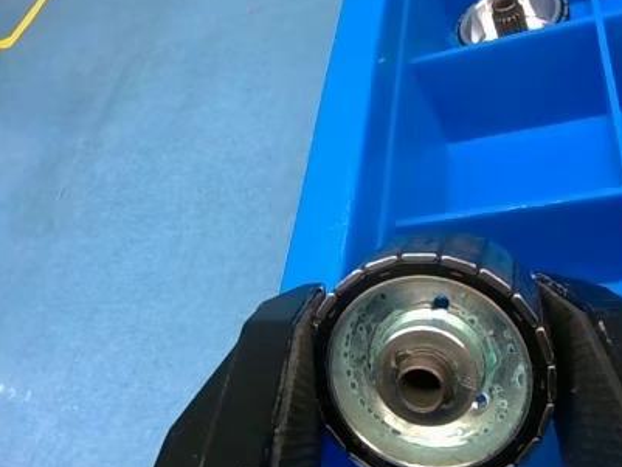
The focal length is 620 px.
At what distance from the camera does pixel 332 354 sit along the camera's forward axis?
0.094 m

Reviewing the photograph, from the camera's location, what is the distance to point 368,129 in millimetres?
136

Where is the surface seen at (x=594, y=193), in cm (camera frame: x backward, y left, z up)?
(-13.3, -6.4, 0.9)

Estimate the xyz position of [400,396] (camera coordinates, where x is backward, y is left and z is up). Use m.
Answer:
(-0.093, -0.014, -0.025)

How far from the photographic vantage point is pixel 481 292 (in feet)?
0.288

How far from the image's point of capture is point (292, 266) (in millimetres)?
133

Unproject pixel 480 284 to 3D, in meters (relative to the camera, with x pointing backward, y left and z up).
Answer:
(-0.088, -0.025, -0.008)

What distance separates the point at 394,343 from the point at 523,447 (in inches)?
0.94

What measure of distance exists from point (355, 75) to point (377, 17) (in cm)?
2.2

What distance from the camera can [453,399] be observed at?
91 mm

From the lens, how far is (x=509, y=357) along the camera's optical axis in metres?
0.087

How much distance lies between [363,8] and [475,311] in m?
0.105

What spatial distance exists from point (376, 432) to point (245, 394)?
2.9 centimetres

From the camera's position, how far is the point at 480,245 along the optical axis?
9.6 cm

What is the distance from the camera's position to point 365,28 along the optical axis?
0.159 metres

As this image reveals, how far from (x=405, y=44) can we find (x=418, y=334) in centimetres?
11.8

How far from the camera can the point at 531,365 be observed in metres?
0.086
